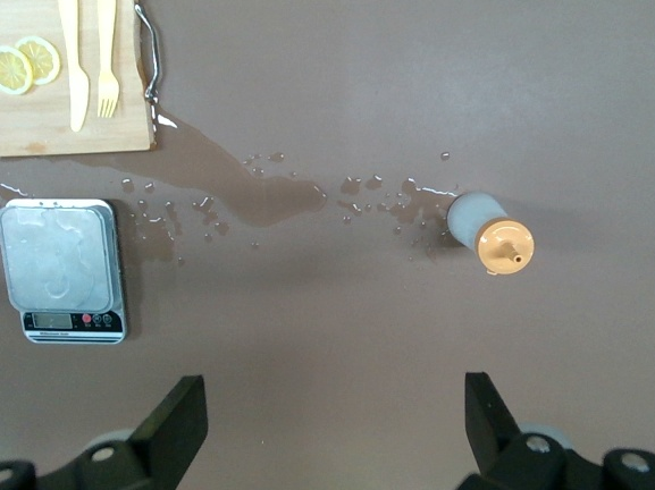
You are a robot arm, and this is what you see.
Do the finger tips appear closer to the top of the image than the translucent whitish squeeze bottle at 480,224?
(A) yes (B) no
(B) no

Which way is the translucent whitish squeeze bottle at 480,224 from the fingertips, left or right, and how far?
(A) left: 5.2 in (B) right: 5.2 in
(B) right: 5.2 in

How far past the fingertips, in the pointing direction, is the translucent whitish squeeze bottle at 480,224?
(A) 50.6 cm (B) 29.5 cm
(B) 29.5 cm

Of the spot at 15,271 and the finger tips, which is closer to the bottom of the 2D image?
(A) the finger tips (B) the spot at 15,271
(A) the finger tips

